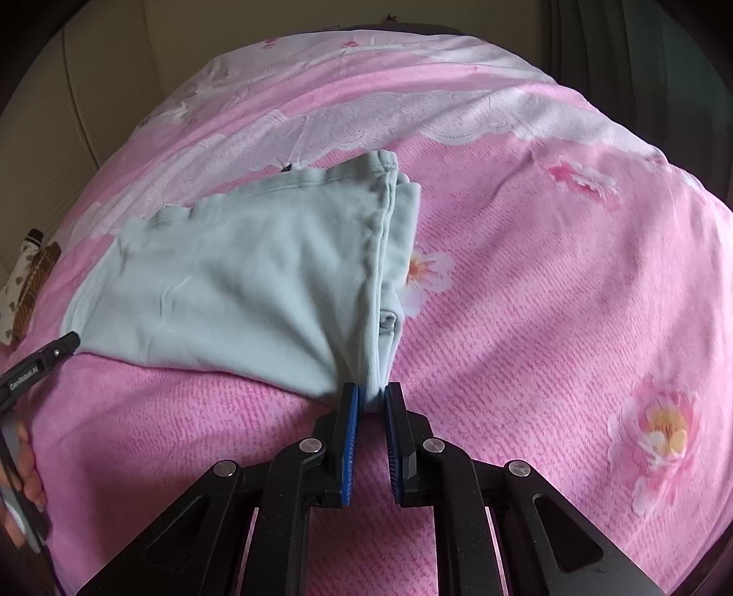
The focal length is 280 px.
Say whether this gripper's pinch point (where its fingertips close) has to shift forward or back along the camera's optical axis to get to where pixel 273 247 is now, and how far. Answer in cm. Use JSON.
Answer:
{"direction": "forward", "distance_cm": 4.3}

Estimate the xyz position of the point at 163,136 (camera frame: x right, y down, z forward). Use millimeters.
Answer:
(-487, -417, 428)

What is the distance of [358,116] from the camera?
0.26 m

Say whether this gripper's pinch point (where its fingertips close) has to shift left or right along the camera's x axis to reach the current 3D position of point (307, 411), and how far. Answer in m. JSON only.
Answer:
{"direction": "left", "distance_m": 0.030}

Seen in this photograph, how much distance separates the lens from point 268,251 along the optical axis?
0.561 feet

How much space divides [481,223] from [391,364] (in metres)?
0.12

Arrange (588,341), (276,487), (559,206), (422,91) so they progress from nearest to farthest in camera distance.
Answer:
1. (276,487)
2. (588,341)
3. (559,206)
4. (422,91)

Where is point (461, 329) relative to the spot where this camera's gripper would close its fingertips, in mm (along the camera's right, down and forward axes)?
(42, -29, 2)

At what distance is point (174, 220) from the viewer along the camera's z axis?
233 millimetres

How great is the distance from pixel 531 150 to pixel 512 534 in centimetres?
28.2

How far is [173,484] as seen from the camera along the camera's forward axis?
0.09 metres

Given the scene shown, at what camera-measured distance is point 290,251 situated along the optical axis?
0.17 metres

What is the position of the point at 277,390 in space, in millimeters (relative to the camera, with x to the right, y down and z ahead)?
(-44, 36, 126)

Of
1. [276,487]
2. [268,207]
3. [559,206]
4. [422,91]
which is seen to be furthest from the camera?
[422,91]

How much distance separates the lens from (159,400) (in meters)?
0.12

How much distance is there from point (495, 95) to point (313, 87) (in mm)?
294

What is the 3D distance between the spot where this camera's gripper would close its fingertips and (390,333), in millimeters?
29

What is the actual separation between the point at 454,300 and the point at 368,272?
0.05 metres

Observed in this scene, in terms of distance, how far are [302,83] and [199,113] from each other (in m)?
0.27

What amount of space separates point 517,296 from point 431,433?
94mm

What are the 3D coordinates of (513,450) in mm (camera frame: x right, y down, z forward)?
(57, 55, 94)

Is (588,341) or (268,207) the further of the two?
(268,207)

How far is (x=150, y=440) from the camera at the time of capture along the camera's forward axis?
4.08 inches

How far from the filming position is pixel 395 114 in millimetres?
246

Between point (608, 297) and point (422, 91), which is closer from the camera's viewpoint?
point (608, 297)

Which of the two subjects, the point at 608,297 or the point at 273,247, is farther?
the point at 273,247

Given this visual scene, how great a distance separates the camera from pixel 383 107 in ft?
0.84
